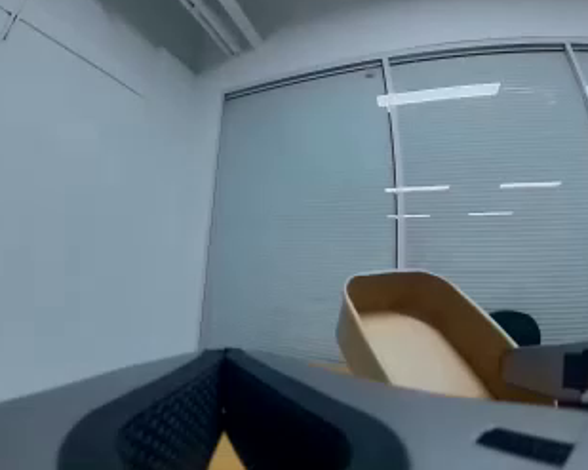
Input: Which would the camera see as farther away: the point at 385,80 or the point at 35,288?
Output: point at 385,80
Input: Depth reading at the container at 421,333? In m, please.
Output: 0.25
